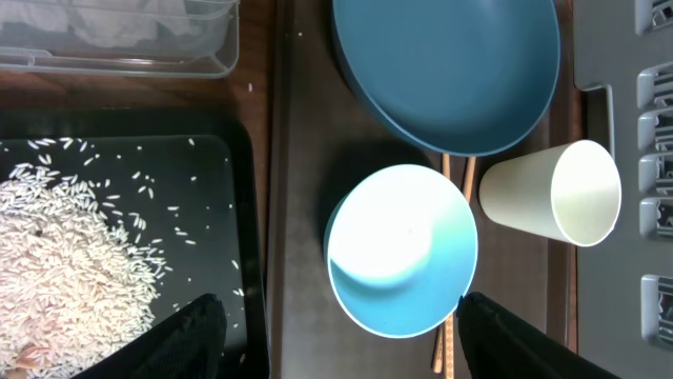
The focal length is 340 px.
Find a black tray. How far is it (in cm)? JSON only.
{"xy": [213, 199], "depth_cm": 23.7}
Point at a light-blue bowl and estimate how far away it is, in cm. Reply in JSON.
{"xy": [401, 235], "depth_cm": 28.4}
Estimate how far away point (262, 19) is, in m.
0.250
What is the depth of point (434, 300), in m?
0.259
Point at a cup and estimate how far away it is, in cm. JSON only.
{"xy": [550, 191], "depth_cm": 23.4}
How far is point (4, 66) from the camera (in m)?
0.196
